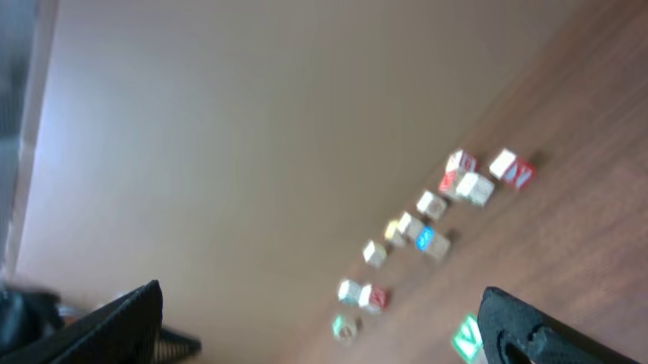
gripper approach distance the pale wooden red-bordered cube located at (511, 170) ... 27 cm
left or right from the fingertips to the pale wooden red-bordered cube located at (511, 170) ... right
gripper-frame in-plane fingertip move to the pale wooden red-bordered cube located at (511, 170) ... right 22 cm / down 7 cm
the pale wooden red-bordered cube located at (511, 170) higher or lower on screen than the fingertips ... higher
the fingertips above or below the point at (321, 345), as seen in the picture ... above
